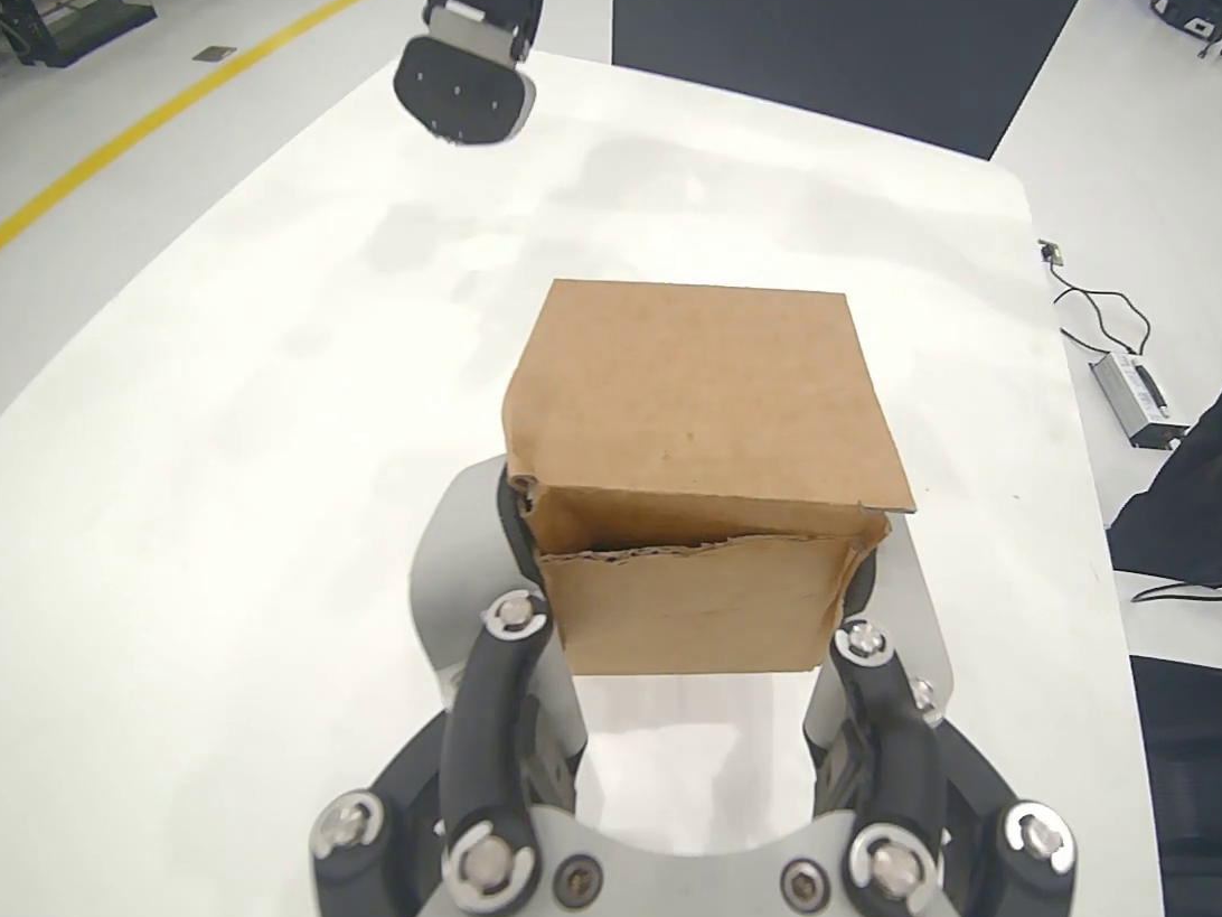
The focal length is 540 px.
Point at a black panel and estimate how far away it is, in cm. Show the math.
Pixel: (821, 12)
Edge pixels: (612, 35), (1059, 35)
Span in the image = 1059 − 612 = 447 px
Physical span ≈ 75.1 cm
Distance = focal length × physical span ÷ span in the image = 540 × 75.1 ÷ 447 = 90.7 cm
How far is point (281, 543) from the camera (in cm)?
23.3
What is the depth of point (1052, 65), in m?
2.863
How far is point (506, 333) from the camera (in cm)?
31.3
